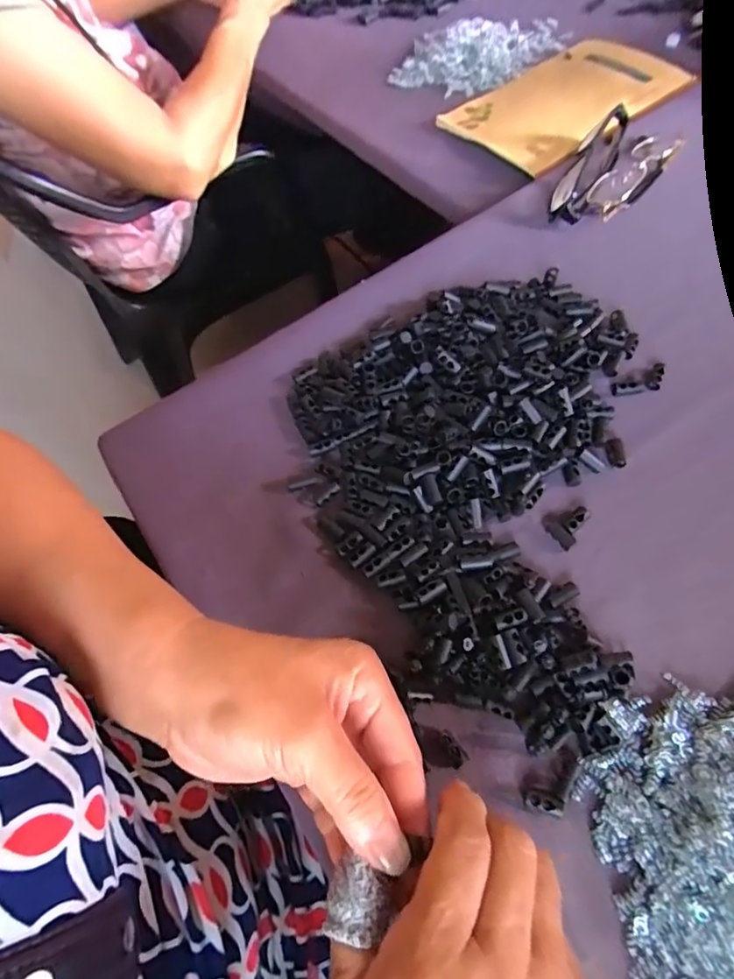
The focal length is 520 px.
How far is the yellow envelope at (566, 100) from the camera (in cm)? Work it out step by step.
Endpoints: (437, 126), (695, 77)
Real size ≈ 26.2 cm
Size in the image = √((695 - 437)² + (126 - 77)²) = 263 px
Distance from the camera = focal length × real size / size in the image = 520 × 26.2 / 263 = 51.8 cm
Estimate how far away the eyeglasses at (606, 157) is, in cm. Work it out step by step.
Endpoints: (626, 110), (548, 221)
Real size ≈ 11.2 cm
Size in the image = √((626 - 548)² + (221 - 110)²) = 136 px
Distance from the camera = focal length × real size / size in the image = 520 × 11.2 / 136 = 42.8 cm
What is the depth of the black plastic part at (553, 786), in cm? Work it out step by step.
Endpoints: (562, 746), (541, 812)
Real size ≈ 3.4 cm
Size in the image = √((562 - 541)² + (812 - 746)²) = 69 px
Distance from the camera = focal length × real size / size in the image = 520 × 3.4 / 69 = 25.6 cm
